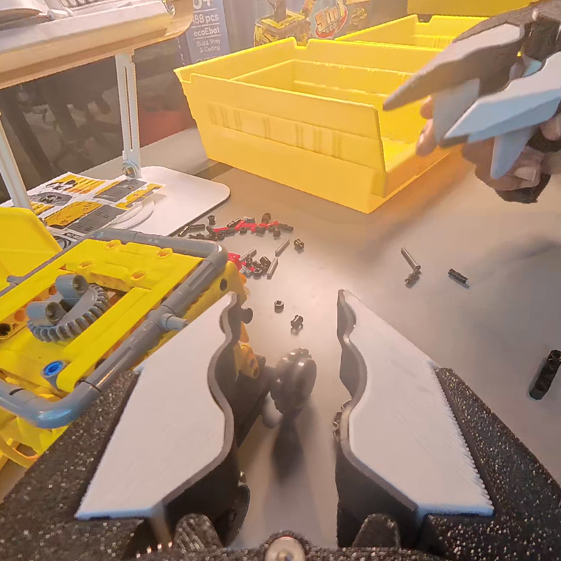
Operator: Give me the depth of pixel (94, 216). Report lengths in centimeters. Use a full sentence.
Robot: From the viewpoint of this photo, pixel (94, 216) is 40.0 centimeters away.
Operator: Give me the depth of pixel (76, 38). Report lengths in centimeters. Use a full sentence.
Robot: From the viewpoint of this photo, pixel (76, 38) is 29.2 centimeters away.
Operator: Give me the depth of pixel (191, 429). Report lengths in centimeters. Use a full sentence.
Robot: From the viewpoint of this photo, pixel (191, 429) is 7.4 centimeters away.
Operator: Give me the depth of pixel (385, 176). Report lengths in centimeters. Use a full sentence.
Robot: From the viewpoint of this photo, pixel (385, 176) is 33.9 centimeters away.
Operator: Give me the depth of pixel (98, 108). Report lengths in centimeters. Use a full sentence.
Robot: From the viewpoint of this photo, pixel (98, 108) is 242.2 centimeters away.
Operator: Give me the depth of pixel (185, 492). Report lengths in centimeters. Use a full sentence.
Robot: From the viewpoint of this photo, pixel (185, 492) is 6.0 centimeters away.
